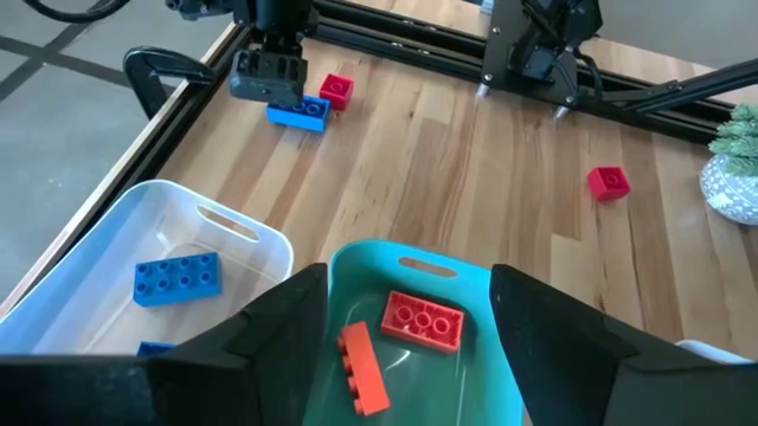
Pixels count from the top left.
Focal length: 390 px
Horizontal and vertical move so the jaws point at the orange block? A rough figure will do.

24 millimeters to the left; 146 millimeters down

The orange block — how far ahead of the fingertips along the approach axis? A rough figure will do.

Approximately 131 millimeters

